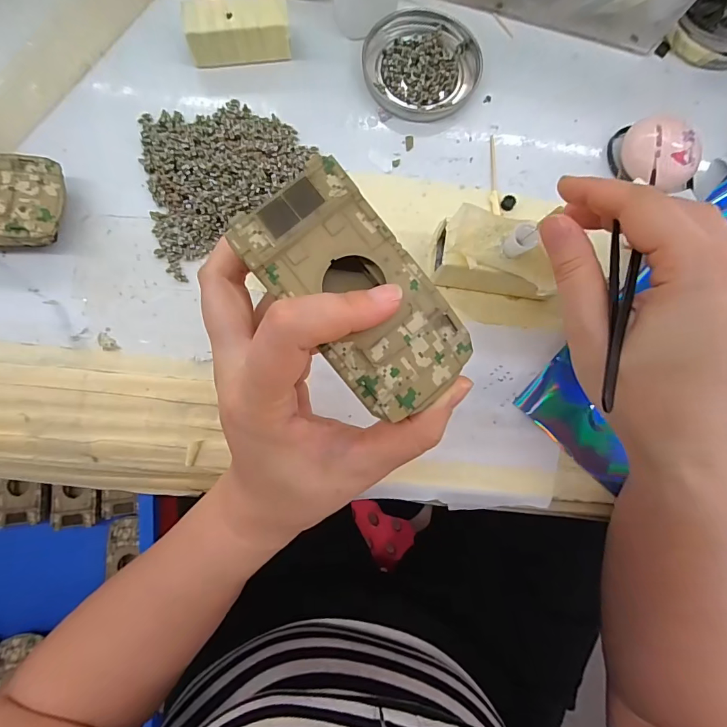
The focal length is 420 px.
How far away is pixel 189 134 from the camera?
0.858ft

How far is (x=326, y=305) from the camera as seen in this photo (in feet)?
0.456

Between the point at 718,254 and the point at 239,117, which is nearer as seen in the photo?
the point at 718,254

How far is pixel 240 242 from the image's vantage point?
5.83 inches

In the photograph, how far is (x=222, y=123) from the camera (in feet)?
0.874

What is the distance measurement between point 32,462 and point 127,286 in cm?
11.2

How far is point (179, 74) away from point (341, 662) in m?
0.413

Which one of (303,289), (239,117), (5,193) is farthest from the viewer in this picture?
(239,117)

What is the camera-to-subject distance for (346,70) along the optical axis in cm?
27.8

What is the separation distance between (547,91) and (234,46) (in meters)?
0.214

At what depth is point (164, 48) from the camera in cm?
27.7

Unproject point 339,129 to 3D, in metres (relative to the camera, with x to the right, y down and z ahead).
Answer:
(-0.016, -0.156, 0.275)

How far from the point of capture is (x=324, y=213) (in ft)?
0.504

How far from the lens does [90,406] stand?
0.754ft

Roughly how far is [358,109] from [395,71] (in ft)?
0.124

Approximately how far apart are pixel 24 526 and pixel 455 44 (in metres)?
0.631

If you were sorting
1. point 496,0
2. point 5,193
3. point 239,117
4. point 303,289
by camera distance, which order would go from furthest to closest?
point 496,0
point 239,117
point 5,193
point 303,289

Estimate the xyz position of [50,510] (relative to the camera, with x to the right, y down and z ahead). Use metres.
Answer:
(-0.361, 0.169, 0.472)

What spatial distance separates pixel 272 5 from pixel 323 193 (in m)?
0.198

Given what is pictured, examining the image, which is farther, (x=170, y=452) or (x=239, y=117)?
(x=239, y=117)

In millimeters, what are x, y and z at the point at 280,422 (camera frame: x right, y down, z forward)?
(-31, 22, 157)

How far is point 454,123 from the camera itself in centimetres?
28.4

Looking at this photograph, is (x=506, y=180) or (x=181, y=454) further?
(x=506, y=180)
